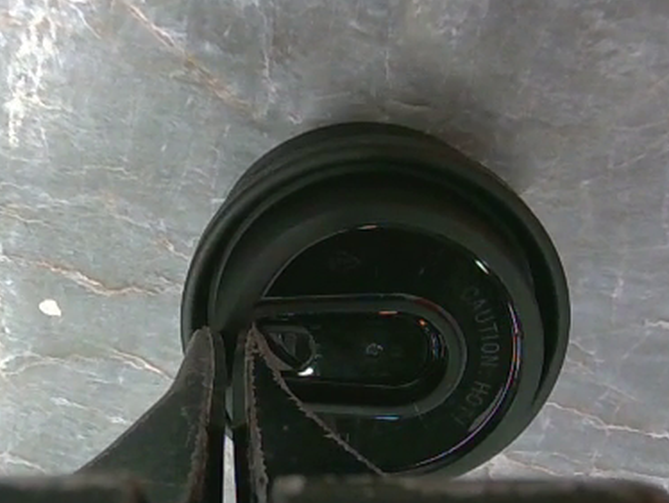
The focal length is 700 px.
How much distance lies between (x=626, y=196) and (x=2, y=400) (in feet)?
0.713

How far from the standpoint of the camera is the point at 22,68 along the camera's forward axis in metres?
0.186

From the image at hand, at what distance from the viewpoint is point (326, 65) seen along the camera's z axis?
0.611 ft

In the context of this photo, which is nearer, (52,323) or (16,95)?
(16,95)

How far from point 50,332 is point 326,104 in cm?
12.2

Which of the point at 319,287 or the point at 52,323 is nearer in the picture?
the point at 319,287

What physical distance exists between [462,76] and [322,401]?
9.3 centimetres

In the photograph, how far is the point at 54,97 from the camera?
7.48 inches

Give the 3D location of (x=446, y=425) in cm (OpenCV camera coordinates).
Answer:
(2.4, 3.8, 15.6)

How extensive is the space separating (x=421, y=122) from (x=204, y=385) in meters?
0.111

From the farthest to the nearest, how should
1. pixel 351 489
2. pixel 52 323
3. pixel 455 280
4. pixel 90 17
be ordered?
pixel 52 323
pixel 90 17
pixel 455 280
pixel 351 489

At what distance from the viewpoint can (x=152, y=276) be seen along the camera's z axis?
0.218 m

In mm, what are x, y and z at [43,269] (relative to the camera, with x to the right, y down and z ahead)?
(-94, 6, 217)

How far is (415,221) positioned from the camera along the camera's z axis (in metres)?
0.142

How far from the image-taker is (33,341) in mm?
231

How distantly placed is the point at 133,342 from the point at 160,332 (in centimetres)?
1.1

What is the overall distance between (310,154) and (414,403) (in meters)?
0.058

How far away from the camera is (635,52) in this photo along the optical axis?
18.5cm

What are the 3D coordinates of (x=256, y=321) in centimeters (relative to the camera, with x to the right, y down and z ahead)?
(-1.7, 1.5, 14.8)

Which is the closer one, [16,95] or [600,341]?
[16,95]

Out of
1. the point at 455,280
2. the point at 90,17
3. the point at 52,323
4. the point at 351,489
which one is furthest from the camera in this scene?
the point at 52,323

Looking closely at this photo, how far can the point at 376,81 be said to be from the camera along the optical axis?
0.188m

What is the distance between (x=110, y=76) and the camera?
0.613 feet
